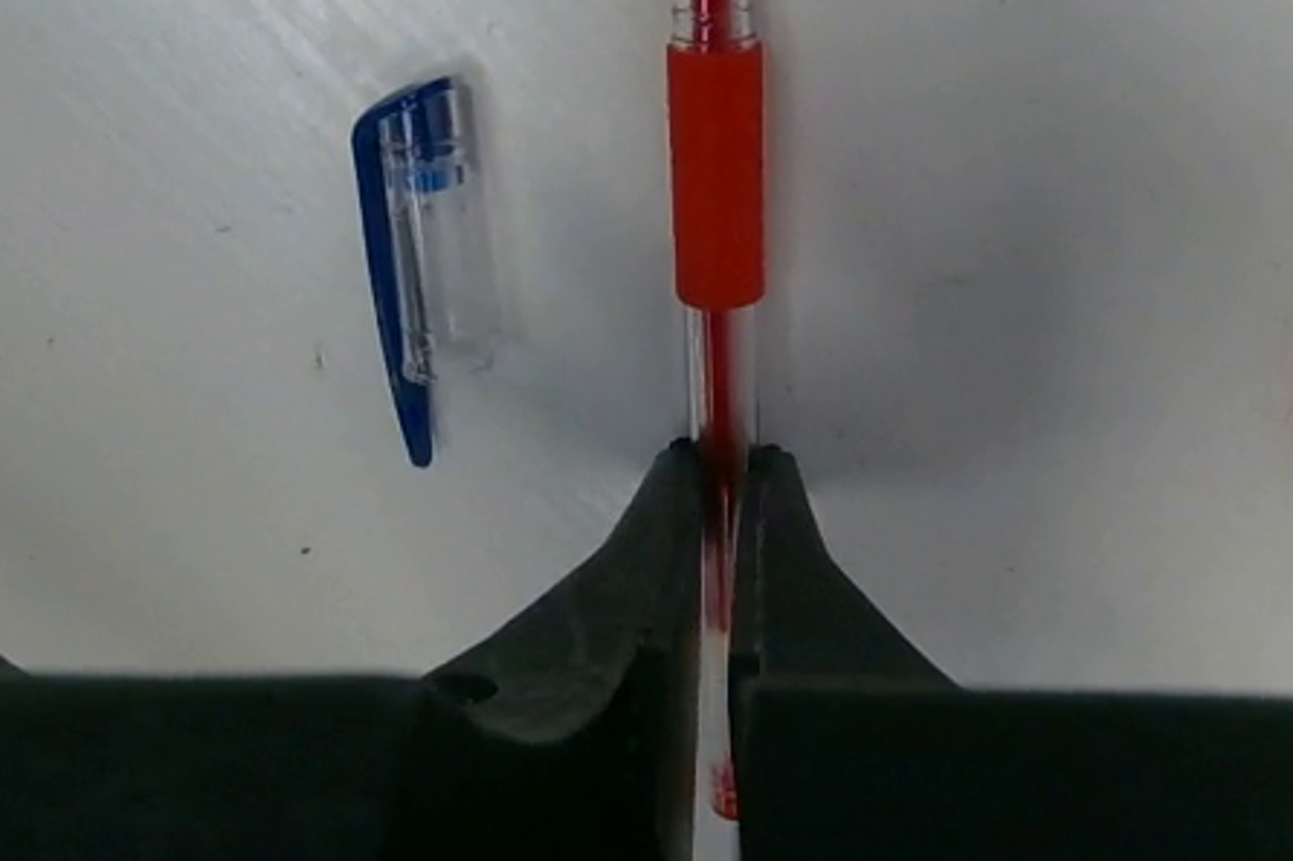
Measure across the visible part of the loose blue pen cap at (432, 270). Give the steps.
Real span ≈ 1.4 cm
Edges: (372, 278), (490, 263)
Span in the image = √((490 - 372)² + (278 - 263)²) = 119 px
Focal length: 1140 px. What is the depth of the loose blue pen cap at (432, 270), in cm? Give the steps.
Distance from the camera = focal length · real span / span in the image = 1140 · 1.4 / 119 = 13.4 cm
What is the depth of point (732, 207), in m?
0.125
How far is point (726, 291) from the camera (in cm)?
12.9
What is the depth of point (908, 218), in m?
0.133
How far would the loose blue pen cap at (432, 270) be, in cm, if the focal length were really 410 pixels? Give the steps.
Distance from the camera = focal length · real span / span in the image = 410 · 1.4 / 119 = 4.8 cm
